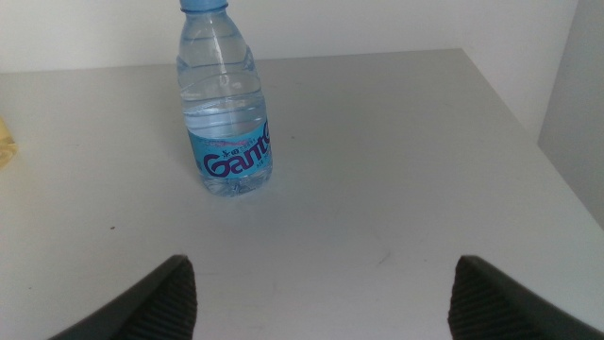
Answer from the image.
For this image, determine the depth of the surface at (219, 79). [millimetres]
I'd estimate 314 millimetres.
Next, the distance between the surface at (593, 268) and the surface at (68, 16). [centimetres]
About 66.4 centimetres apart.
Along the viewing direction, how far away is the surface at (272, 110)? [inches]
Looks like 19.6 inches.
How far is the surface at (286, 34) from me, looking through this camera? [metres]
Roughly 0.614 metres.
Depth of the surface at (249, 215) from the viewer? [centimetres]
I'd estimate 34.5 centimetres.
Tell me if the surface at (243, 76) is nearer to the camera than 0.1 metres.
No.
